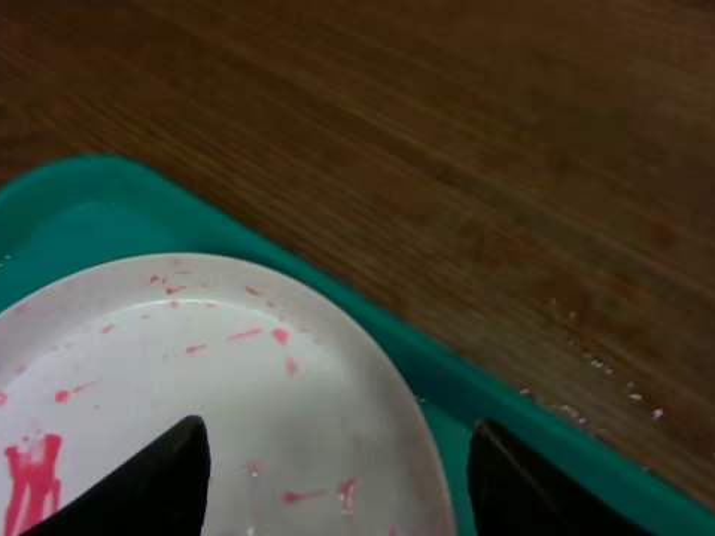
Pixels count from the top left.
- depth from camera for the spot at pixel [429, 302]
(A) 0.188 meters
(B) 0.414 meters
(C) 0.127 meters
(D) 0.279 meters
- (A)
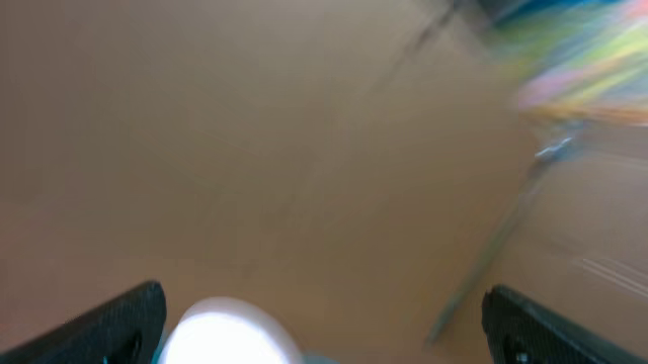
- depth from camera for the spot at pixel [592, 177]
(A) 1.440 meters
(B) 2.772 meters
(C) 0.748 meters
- (C)
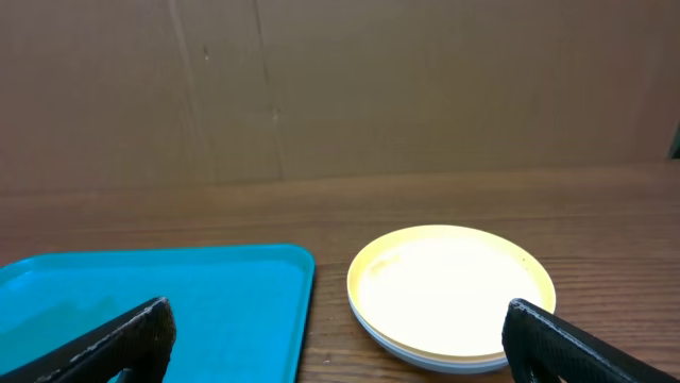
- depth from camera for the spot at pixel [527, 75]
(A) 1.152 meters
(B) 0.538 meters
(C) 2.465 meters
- (B)
